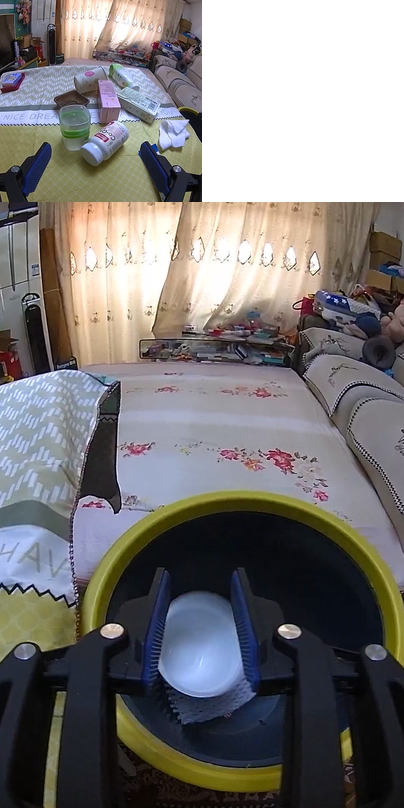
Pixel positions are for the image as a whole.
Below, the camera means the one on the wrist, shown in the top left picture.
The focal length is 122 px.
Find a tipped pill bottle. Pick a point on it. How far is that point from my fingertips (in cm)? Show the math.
Where the fingertips would meet: pixel (94, 143), depth ≈ 13.1 cm
Tipped pill bottle: pixel (105, 142), depth ≈ 18.1 cm
Forward = object depth - fingertip depth = 18.1 - 13.1 = 5.0 cm
Right of the fingertips ≈ 1.8 cm
Down from the fingertips ≈ 1.1 cm
Straight-line distance = sqrt(forward^2 + right^2 + down^2) = sqrt(5.0^2 + 1.8^2 + 1.1^2) = 5.4 cm
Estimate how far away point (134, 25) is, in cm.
212.6
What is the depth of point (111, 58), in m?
2.430
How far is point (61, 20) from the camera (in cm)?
214.2
